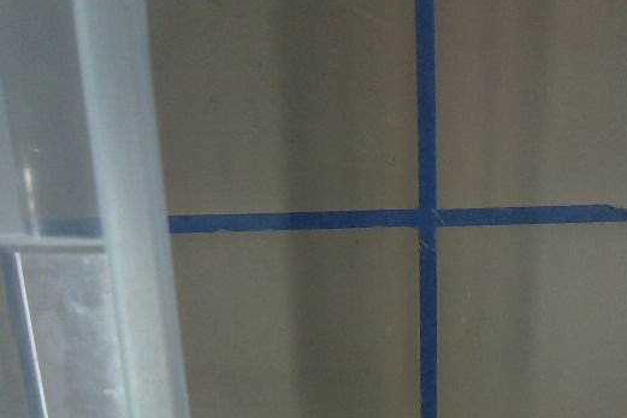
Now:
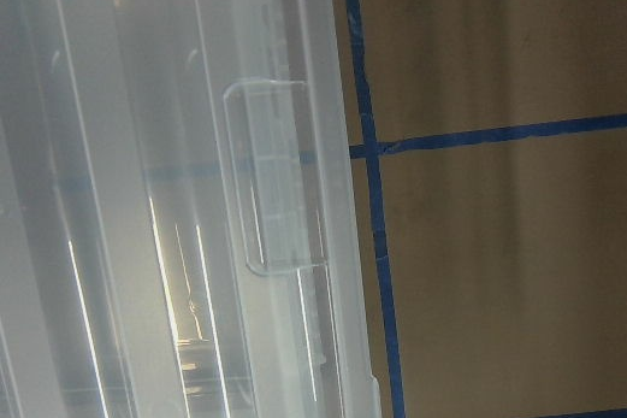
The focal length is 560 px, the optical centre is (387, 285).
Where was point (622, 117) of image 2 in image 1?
[348, 214]
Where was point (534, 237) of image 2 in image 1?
[235, 358]
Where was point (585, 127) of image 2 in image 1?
[298, 223]
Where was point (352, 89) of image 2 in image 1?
out of view
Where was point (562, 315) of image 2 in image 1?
out of view
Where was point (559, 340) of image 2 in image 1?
out of view
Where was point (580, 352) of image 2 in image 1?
out of view
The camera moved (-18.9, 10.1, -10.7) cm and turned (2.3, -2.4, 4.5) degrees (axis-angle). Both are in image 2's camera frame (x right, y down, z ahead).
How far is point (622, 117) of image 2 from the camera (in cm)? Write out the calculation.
In image 1: (348, 214)
Lens distortion: small
With the camera's turn undone = (348, 214) rotated by (-2.3, 2.4, -4.5) degrees = (367, 239)
Parallax in x = 367 - 622 = -255 px
Pixels from centre = 367 - 387 = -20 px
Depth = (focal length · move right - pixels from centre · move ahead) / parallax = (560 · (-18.9) - (-20) · (-10.7)) / (-255) = (-10584 - 214) / (-255) = -10798 / (-255) = 42.3 cm
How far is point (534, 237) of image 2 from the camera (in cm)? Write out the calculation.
In image 1: (235, 358)
Lens distortion: small
With the camera's turn undone = (235, 358) rotated by (-2.3, 2.4, -4.5) degrees = (266, 391)
Parallax in x = 266 - 534 = -268 px
Pixels from centre = 266 - 387 = -121 px
Depth = (focal length · move right - pixels from centre · move ahead) / parallax = (560 · (-18.9) - (-121) · (-10.7)) / (-268) = (-10584 - 1294.7) / (-268) = -11878.7 / (-268) = 44.3 cm
